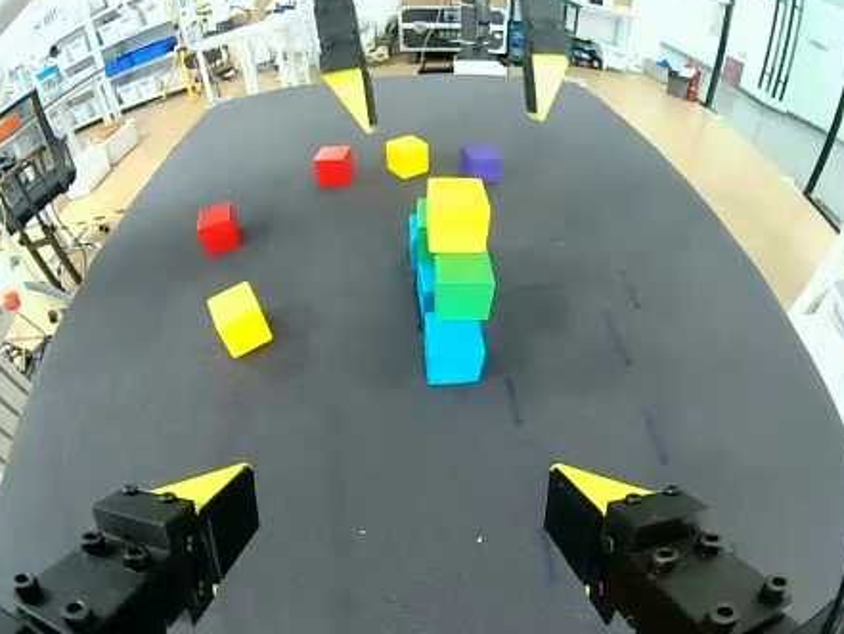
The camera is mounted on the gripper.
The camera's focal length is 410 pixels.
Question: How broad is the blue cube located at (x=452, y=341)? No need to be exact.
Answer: Roughly 31 mm.

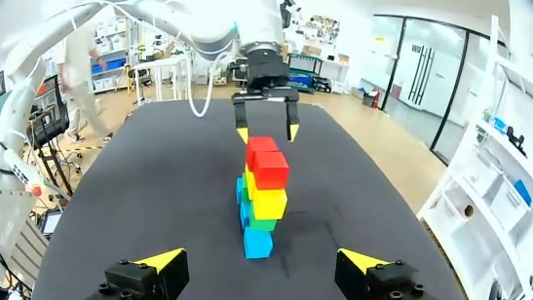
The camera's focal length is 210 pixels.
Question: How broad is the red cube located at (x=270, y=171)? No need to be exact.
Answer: Roughly 35 mm.

